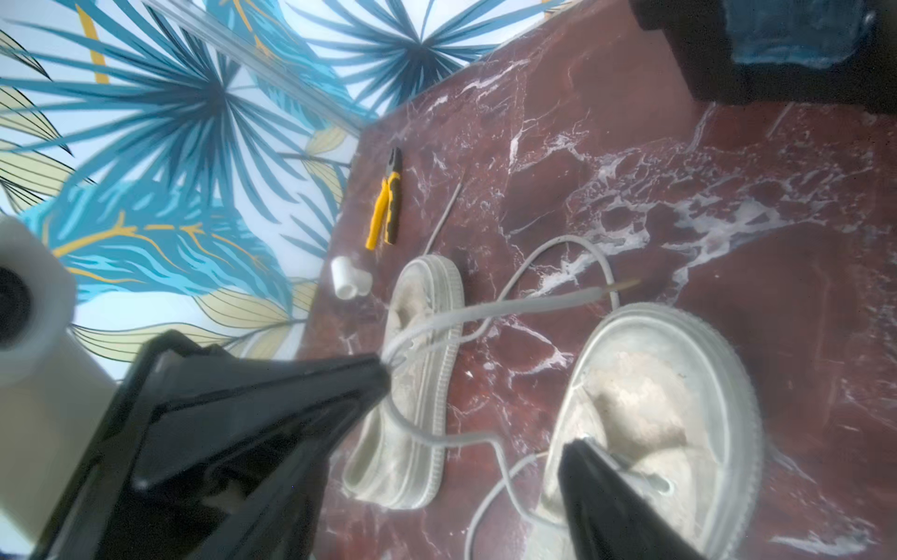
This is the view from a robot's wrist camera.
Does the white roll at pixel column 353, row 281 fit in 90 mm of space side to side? yes
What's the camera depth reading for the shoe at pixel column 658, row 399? 183 mm
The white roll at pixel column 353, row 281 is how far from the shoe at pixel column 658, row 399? 412 mm
